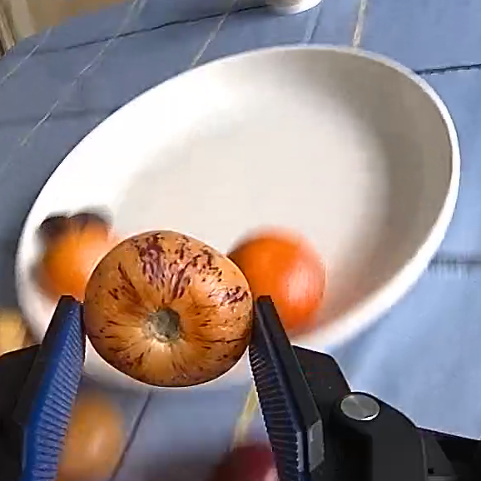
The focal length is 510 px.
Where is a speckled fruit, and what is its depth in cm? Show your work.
Location: (166, 313)
Edge pixels: (92, 272), (245, 349)
Size in pixels = sqrt((245 - 92)^2 + (349 - 272)^2) = 171 px
Actual size ≈ 4.1 cm
Depth = focal length * actual size / size in pixels = 510 * 4.1 / 171 = 12.2 cm
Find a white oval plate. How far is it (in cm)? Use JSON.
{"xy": [329, 144], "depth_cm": 30.9}
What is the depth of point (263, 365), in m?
0.105
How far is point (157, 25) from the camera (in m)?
0.591
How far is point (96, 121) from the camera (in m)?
0.472
